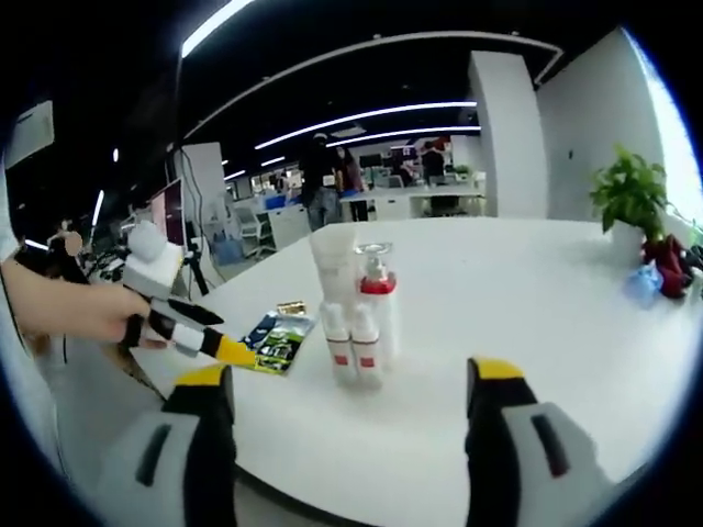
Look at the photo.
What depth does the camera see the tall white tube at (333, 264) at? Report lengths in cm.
26.3 centimeters or so.
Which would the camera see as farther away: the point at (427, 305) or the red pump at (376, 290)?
The point at (427, 305).
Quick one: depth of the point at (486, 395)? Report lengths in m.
Approximately 0.063 meters.
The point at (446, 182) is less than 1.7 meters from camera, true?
no
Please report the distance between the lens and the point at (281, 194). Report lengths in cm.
The point at (281, 194) sits about 335.0 centimeters away.
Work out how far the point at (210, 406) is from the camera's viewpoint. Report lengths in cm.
The point at (210, 406) sits about 6.3 centimeters away.
